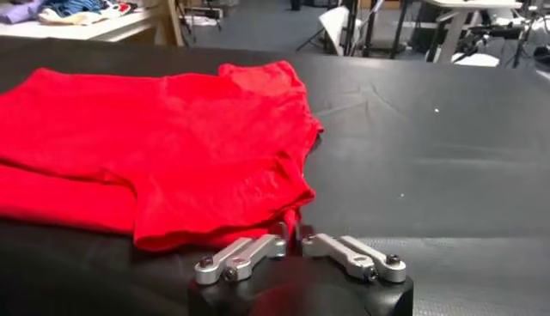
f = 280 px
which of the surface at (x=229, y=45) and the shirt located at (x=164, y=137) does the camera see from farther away the surface at (x=229, y=45)
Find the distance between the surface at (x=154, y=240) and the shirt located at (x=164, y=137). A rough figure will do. 14 centimeters
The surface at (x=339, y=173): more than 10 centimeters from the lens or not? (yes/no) yes
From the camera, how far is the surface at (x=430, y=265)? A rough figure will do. 23 centimeters
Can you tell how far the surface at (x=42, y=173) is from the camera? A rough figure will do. 29 centimeters
